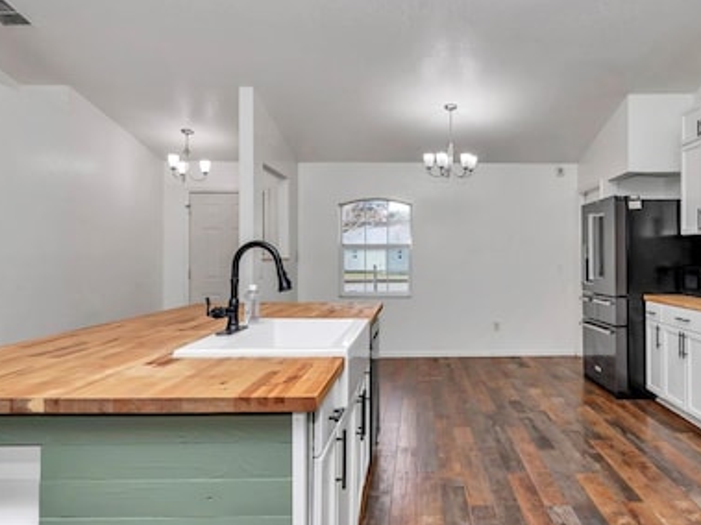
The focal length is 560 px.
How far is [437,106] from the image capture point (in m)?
5.21

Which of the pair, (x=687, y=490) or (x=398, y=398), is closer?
(x=687, y=490)

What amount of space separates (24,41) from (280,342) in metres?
3.62

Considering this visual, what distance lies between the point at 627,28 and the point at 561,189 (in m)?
3.00

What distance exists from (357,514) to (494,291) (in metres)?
4.62

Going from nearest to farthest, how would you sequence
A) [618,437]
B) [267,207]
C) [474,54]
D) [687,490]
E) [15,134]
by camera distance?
[687,490], [618,437], [474,54], [15,134], [267,207]

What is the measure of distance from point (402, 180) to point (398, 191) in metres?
0.14

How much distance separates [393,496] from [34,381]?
6.10ft

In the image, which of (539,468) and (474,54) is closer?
(539,468)

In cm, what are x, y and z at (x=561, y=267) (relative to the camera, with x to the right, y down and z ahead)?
(259, 6, 656)

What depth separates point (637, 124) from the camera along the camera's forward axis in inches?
184

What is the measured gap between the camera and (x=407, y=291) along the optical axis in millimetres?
6838

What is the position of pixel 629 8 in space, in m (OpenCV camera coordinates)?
(1.88, -1.71, 3.48)

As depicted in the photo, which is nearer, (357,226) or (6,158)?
(6,158)

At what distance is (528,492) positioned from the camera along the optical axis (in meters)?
2.79

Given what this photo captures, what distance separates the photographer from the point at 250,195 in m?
4.99

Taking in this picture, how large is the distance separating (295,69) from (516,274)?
3.63m

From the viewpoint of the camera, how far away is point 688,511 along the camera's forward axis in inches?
96.8

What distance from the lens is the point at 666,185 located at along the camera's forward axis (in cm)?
498

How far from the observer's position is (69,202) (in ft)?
18.5

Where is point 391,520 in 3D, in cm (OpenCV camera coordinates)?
(20, 118, 260)

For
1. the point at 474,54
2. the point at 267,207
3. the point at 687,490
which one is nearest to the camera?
the point at 687,490

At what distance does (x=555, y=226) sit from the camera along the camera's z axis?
6570 millimetres
